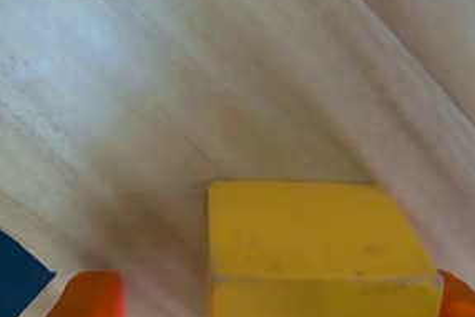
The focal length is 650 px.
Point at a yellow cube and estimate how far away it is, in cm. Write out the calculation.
Pixel: (324, 307)
Edge pixels: (210, 314), (437, 314)
Size in pixels = 437 - 210 = 227 px
Real size ≈ 4.0 cm
Distance from the camera = focal length · real size / size in pixels = 650 · 4.0 / 227 = 11.5 cm
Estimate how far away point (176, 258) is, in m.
0.148
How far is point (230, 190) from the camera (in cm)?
13.6
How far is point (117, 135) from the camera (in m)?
0.133
